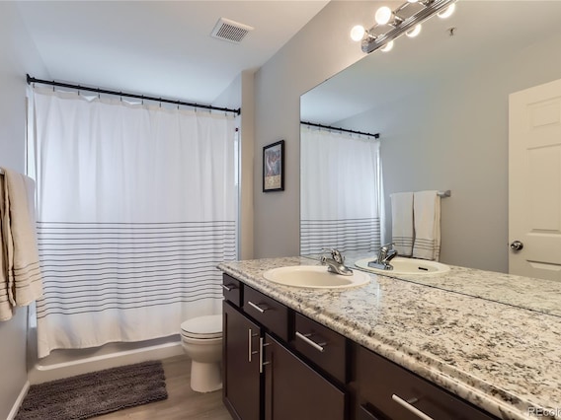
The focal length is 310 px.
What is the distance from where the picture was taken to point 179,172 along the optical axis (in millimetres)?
2473

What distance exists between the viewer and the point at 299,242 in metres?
2.06

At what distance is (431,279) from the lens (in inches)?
48.5

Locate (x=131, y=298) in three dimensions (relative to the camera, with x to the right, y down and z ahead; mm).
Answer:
(-1138, 676, 2317)

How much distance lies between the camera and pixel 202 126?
256 cm

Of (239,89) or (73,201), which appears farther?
(239,89)

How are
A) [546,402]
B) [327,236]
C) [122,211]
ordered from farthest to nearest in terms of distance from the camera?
1. [122,211]
2. [327,236]
3. [546,402]

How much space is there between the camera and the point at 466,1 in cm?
117

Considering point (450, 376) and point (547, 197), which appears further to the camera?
point (547, 197)

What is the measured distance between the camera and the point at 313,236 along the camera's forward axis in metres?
2.00

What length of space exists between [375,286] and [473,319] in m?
0.41

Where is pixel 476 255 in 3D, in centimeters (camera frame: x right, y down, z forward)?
(72, 17, 114)

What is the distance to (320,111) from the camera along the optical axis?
191cm

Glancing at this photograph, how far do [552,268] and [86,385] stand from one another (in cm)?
264

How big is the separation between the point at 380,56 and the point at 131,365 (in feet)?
8.86

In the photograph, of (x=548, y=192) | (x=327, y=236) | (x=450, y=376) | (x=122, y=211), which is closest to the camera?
(x=450, y=376)

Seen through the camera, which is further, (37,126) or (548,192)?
(37,126)

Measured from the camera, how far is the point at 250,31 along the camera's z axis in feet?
6.59

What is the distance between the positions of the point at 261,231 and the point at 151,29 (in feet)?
5.30

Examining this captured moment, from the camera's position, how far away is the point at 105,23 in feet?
6.19

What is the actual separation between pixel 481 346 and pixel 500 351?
0.11ft

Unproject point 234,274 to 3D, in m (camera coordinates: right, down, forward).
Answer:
(-0.24, 0.33, 1.57)

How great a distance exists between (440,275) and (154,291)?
79.9 inches
